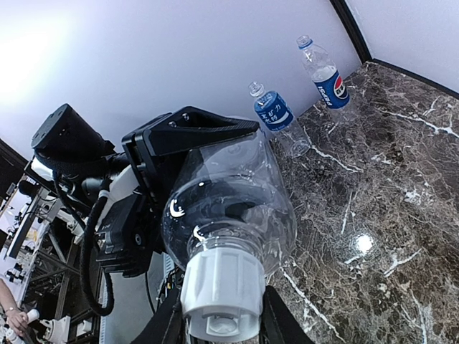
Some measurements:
Which edge of the bottle at (273, 111), left or right as the camera sees it, should a person grab to hold it at the end nearest the gripper? Left
Suppose a haze effect is added that grows stronger toward the top of the picture; which of the white cap at (224, 284) or the bottle at (273, 111) looks hazier? The bottle
Gripper's leading side when heading for the bottle at (273, 111), camera view: right or left? Right
